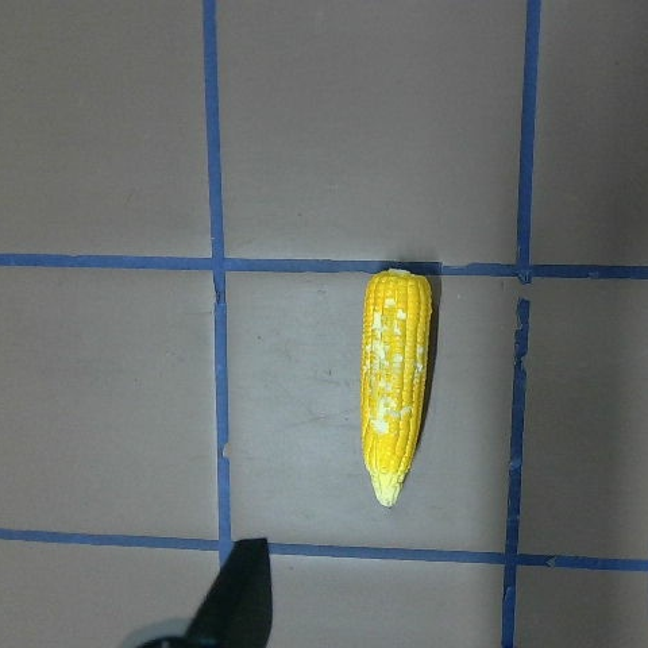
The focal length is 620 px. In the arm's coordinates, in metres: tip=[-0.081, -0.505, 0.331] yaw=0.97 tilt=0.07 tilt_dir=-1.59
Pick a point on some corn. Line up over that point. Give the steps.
Corn: pixel (396, 330)
Spot straight below the gripper: (448, 336)
Gap right in the picture ≈ -0.037 m
Gap up in the picture ≈ 0.013 m
Picture right, in the arm's axes = (cos(yaw), sin(yaw)) = (cos(0.97), sin(0.97)) = (0.565, 0.825)
Picture up, in the arm's axes = (-sin(yaw), cos(yaw)) = (-0.825, 0.565)
Move = gap right · picture right + gap up · picture up = -0.037 · (0.565, 0.825) + 0.013 · (-0.825, 0.565) = (-0.032, -0.023) m
Goal = tip + move = (-0.081, -0.505) + (-0.032, -0.023) = (-0.113, -0.528) m
Distance to move = √((-0.032)² + (-0.023)²) = 0.039 m
Lined up to begin with (within 0.02 m)? 0.039 ≥ 0.02, so no
